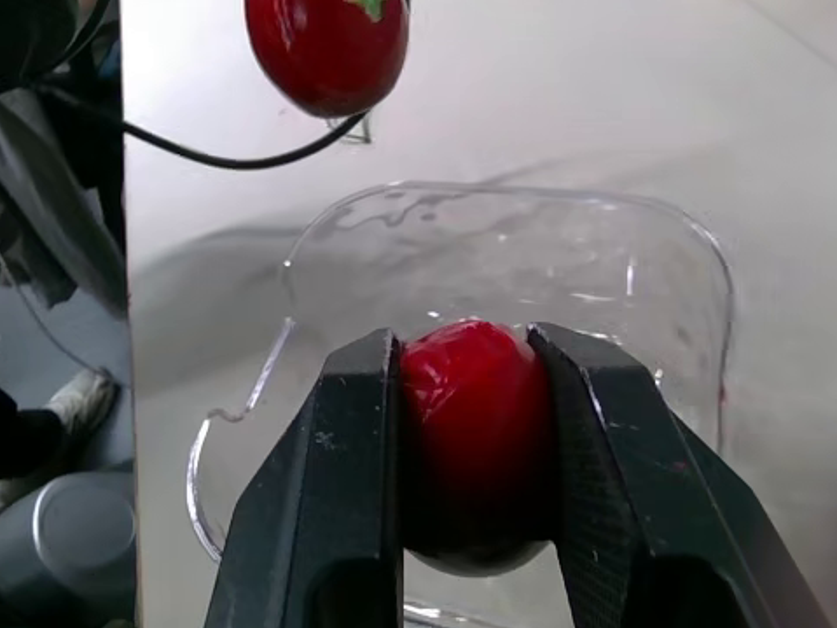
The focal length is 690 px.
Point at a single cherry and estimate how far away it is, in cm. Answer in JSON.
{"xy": [474, 431], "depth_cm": 7.7}
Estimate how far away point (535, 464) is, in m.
0.079
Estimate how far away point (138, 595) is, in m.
0.263
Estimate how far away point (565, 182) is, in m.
0.339
